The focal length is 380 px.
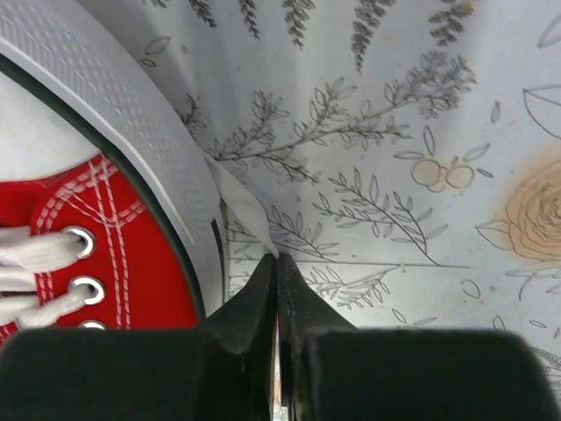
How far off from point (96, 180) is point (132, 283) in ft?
0.114

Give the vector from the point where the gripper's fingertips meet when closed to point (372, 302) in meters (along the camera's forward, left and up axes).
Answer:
(0.007, -0.039, -0.018)

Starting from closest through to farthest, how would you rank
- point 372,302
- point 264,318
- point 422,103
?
point 264,318
point 422,103
point 372,302

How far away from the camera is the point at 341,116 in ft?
0.380

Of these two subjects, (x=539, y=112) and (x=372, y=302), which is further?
(x=372, y=302)

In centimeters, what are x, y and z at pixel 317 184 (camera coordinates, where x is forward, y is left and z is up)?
(13.0, -1.3, 0.9)

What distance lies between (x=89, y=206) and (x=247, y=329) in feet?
0.181

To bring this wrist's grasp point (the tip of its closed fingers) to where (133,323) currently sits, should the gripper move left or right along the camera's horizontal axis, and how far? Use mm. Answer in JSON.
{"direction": "left", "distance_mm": 46}

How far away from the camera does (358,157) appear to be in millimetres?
122

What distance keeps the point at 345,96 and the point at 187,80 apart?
49mm

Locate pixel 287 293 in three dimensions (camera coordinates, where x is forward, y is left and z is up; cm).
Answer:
(10.1, -0.2, -2.2)

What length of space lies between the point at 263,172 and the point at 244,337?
7.0 cm

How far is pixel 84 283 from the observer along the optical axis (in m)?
0.109

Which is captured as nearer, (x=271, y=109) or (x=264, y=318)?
(x=264, y=318)

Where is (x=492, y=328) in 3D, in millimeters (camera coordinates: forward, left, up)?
(153, -86, -48)

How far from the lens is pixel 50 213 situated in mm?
98

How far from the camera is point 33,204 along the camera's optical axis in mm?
98

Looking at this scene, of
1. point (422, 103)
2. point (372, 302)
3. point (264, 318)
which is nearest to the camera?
point (264, 318)

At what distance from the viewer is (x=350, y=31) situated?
0.103 metres

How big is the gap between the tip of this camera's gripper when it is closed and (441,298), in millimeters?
66

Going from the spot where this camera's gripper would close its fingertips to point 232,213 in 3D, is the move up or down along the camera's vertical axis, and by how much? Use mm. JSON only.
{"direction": "up", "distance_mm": 19}

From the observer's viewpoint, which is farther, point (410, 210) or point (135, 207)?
point (410, 210)

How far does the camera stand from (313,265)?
0.150 metres

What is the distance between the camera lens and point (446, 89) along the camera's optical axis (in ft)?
0.351

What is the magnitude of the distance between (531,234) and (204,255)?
11.0cm

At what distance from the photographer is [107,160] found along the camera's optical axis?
9.5 centimetres
